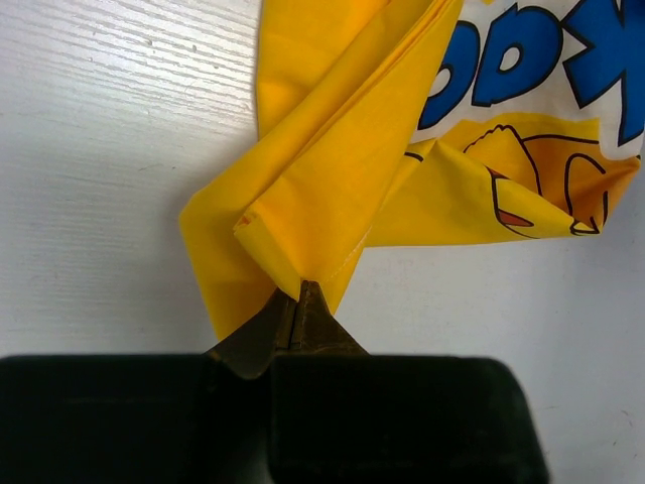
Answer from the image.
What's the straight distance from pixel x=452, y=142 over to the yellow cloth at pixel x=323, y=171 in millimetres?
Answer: Roughly 86mm.
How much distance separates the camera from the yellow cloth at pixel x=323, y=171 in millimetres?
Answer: Roughly 160mm.
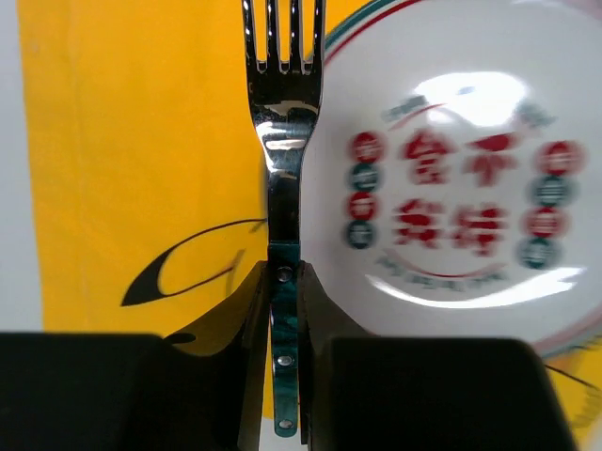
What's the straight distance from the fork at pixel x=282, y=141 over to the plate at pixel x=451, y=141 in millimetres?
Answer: Roughly 116mm.
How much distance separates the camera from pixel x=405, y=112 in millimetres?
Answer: Roughly 194mm.
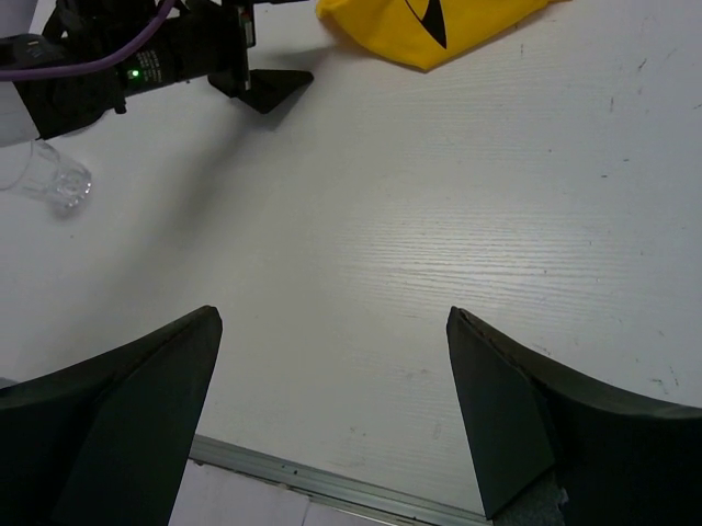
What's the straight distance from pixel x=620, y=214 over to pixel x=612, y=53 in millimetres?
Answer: Roughly 155mm.
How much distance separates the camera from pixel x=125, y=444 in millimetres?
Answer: Roughly 88mm.
